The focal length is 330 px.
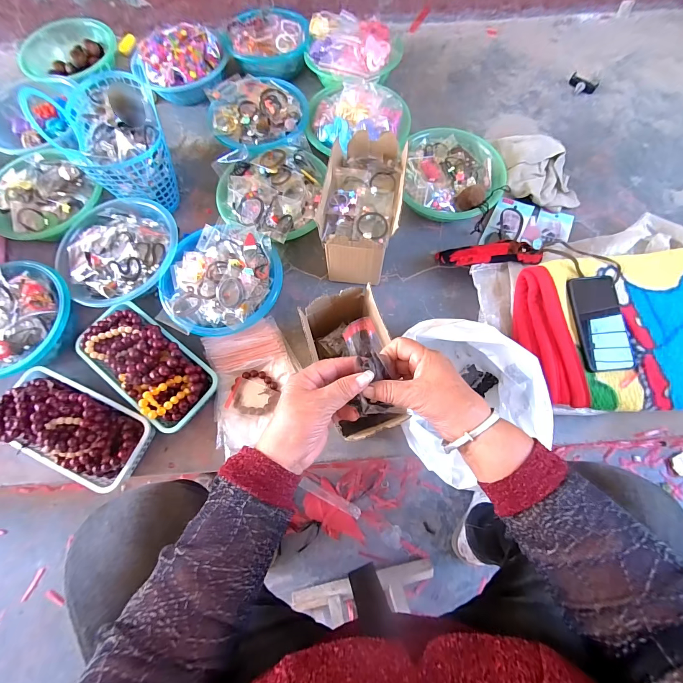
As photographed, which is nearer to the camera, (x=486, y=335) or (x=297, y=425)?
(x=297, y=425)

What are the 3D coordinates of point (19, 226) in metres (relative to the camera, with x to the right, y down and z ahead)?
(-0.657, -0.235, 0.668)

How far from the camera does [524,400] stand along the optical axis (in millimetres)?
547

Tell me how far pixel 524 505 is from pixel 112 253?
2.469 feet

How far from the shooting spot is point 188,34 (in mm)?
799

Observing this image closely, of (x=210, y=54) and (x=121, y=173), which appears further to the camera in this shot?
(x=210, y=54)

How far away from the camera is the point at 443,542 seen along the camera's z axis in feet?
2.32

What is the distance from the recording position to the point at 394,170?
22.84 inches

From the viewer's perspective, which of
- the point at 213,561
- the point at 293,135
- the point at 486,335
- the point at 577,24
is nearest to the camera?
the point at 213,561

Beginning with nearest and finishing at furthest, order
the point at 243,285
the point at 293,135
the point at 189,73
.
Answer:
the point at 243,285
the point at 293,135
the point at 189,73

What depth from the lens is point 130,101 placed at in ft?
2.19

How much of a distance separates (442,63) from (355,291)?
86.2 centimetres

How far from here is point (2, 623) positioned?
68.3 centimetres

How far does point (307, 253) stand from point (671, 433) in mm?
783

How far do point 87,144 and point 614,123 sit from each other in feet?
4.08

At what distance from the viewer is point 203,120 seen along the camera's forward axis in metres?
0.86

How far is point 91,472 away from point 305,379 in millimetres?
475

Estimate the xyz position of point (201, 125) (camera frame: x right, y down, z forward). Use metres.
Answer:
(-0.362, -0.561, 0.852)

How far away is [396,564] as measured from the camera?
68.7 cm

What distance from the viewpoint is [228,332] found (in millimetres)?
577

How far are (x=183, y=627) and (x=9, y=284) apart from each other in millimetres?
676

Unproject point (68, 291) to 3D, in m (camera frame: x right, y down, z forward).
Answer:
(-0.512, -0.094, 0.615)

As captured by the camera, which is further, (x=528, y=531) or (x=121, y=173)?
(x=121, y=173)
